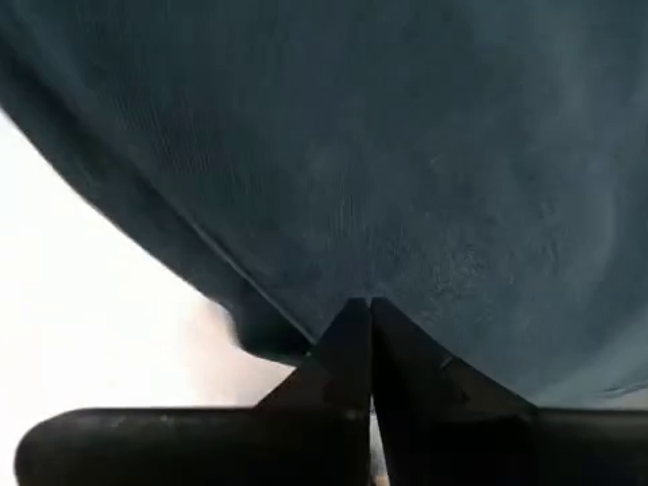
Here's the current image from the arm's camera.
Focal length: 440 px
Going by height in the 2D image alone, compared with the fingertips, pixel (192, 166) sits higher.
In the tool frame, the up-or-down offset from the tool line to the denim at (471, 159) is 2.9 cm up.
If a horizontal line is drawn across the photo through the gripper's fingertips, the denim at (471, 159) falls above it.
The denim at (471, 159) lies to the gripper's right.
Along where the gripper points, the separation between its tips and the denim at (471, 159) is 6.4 cm.
